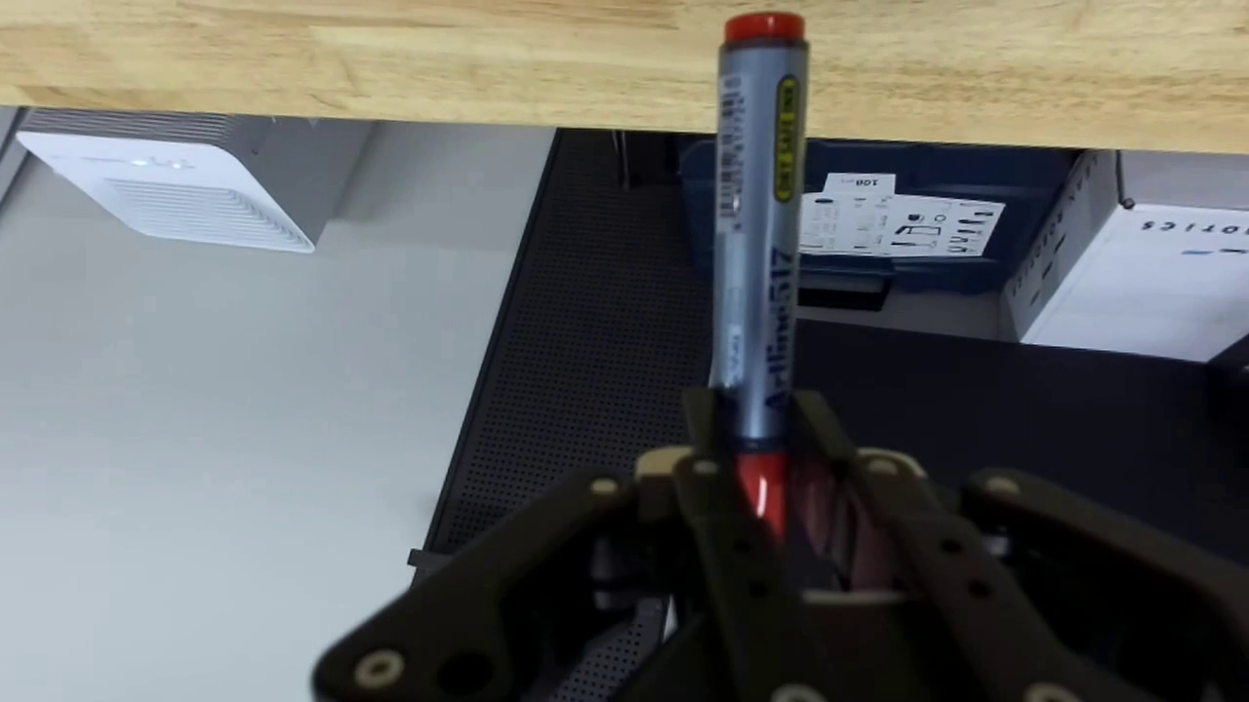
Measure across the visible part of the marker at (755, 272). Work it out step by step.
Actual span ≈ 1.8 cm
Endpoints: (713, 270), (797, 274)
Apparent span = sqrt((797 - 713)^2 + (274 - 270)^2) = 84 px
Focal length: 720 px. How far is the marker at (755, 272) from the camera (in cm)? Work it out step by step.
Distance from the camera = focal length * actual span / apparent span = 720 * 1.8 / 84 = 15.4 cm
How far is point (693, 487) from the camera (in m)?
0.121
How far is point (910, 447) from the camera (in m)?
0.801
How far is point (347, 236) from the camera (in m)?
1.140
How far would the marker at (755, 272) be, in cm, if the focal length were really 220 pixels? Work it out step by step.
Distance from the camera = focal length * actual span / apparent span = 220 * 1.8 / 84 = 4.7 cm
